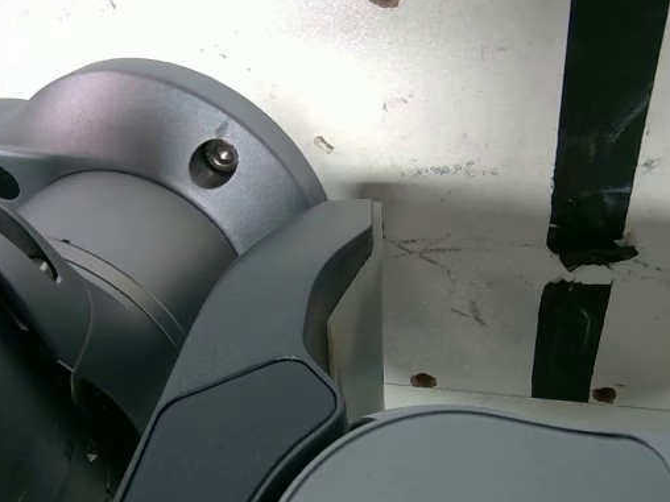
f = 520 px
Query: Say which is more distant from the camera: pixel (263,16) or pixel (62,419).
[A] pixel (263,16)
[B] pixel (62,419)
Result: [A]
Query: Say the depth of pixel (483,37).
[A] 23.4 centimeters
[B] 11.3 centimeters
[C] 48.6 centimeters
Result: [B]
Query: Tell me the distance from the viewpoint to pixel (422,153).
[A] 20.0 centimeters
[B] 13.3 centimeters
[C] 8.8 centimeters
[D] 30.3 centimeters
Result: [B]
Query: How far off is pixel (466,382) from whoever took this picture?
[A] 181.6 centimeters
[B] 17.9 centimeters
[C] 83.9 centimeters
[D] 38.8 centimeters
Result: [B]
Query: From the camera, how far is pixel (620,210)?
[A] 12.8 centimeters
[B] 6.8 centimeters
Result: [A]
